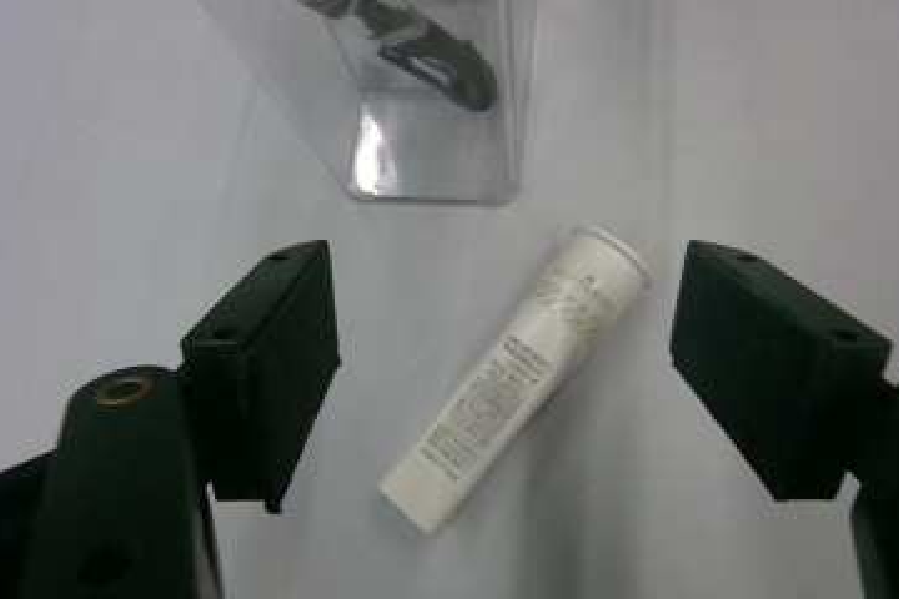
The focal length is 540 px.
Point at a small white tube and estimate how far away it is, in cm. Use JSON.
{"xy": [518, 375], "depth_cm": 13.9}
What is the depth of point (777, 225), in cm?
16.3
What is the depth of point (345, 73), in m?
0.119
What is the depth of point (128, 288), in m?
0.188
